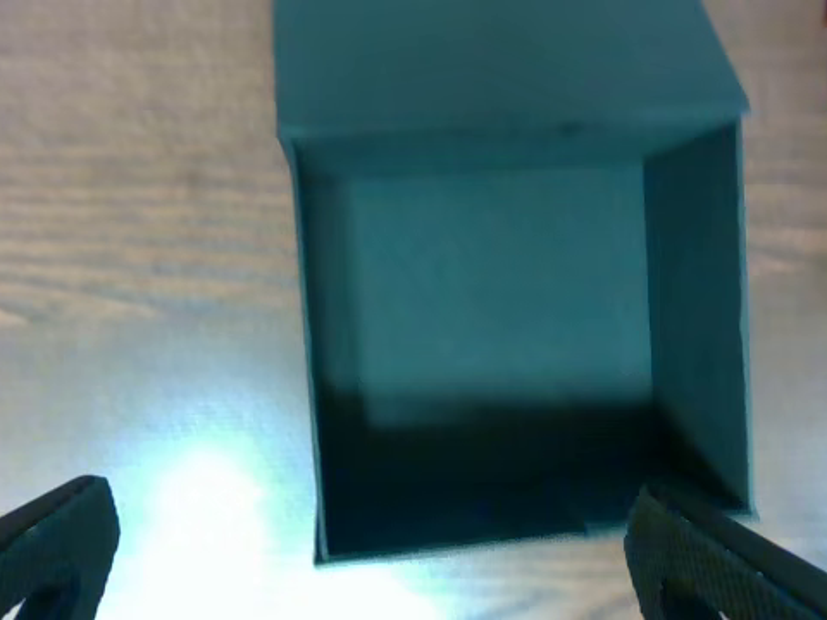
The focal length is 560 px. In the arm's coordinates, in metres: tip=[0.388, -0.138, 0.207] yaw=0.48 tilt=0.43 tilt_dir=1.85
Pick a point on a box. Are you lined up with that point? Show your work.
Box: at (510, 128)
Spot straight below the gripper: (330, 355)
Error right in the image ≈ 0.072 m
Error up in the image ≈ 0.106 m
Image right, in the arm's axes = (cos(yaw), sin(yaw)) = (cos(0.48), sin(0.48)) = (0.887, 0.462)
Image up, in the arm's axes = (-sin(yaw), cos(yaw)) = (-0.462, 0.887)
Move = error right * image right + error up * image up = 0.072 * (0.887, 0.462) + 0.106 * (-0.462, 0.887) = (0.015, 0.127) m
Target = tip + move = (0.388, -0.138) + (0.015, 0.127) = (0.403, -0.011) m
Length of the move = sqrt(0.015^2 + 0.127^2) = 0.128 m
Lined up (within 0.02 m)? 0.128 >= 0.02, so no
